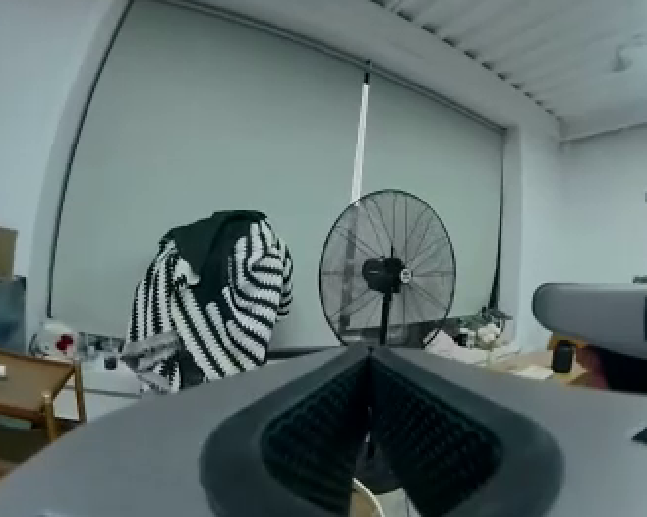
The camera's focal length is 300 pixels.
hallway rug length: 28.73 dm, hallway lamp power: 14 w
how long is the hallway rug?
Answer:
the hallway rug is 28.73 dm long.
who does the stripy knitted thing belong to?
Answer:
can't tell from the photo
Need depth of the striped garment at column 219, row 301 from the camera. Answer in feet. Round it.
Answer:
Maybe 3 ft.
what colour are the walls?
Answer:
white
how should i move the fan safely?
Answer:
switch it off and hold the stand
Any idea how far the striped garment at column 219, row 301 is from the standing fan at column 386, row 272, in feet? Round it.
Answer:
About 2 ft, straight-line.
